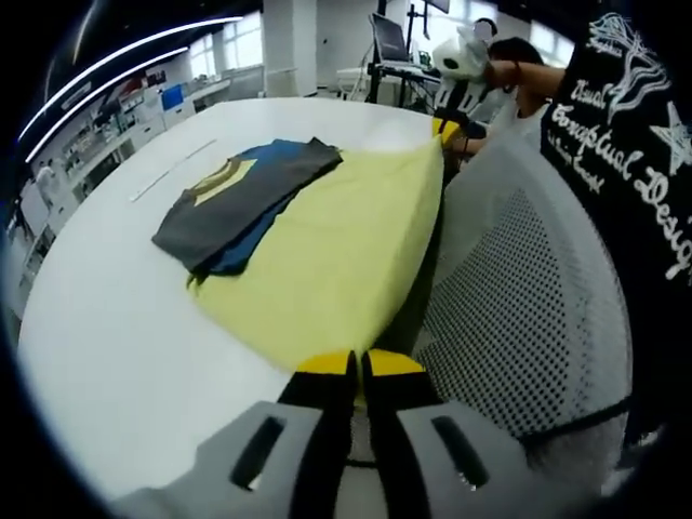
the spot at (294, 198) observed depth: 30.1 centimetres
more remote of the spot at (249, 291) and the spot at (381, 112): The spot at (381, 112)
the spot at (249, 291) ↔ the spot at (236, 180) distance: 22.8 centimetres
